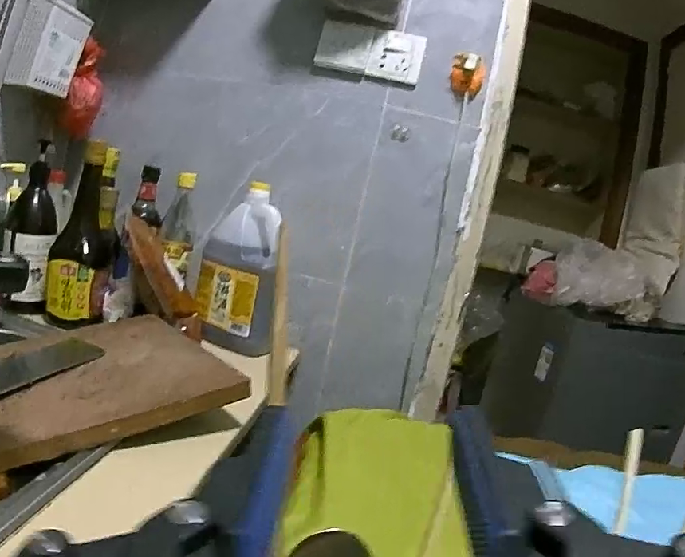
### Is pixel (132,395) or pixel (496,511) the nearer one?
Pixel (496,511)

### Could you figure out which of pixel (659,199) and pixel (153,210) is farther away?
Pixel (659,199)

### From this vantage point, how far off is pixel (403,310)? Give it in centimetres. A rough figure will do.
Approximately 78 cm

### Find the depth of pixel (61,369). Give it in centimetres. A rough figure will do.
Approximately 44 cm

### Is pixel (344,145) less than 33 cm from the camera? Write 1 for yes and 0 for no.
0

